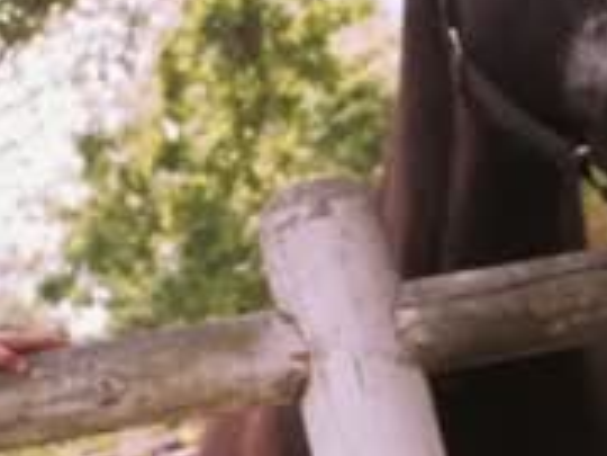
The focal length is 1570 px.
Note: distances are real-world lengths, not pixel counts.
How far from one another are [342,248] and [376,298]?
0.08 meters

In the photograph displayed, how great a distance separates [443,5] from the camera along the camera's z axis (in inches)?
96.6

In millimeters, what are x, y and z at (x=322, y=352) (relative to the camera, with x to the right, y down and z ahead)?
(24, 163, 2057)

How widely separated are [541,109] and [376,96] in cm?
1828

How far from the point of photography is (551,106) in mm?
2229

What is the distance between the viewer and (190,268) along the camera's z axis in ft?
78.9

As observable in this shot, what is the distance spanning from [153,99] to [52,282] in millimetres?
15958

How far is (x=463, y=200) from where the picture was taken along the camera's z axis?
2.57 meters

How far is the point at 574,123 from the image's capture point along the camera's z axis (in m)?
2.17

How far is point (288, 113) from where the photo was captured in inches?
377

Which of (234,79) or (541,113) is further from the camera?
(234,79)

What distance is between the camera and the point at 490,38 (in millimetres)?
2302

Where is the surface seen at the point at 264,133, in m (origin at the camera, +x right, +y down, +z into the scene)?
(-0.26, -0.62, 10.35)

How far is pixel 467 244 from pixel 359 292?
1.81 feet

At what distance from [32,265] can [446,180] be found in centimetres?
3441

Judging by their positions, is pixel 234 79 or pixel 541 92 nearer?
pixel 541 92

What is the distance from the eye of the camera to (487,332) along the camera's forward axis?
209 cm

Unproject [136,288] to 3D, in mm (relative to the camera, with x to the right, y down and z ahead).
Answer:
(-3121, 1134, 29289)

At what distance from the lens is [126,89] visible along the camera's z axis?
1181 cm

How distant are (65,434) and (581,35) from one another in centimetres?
86
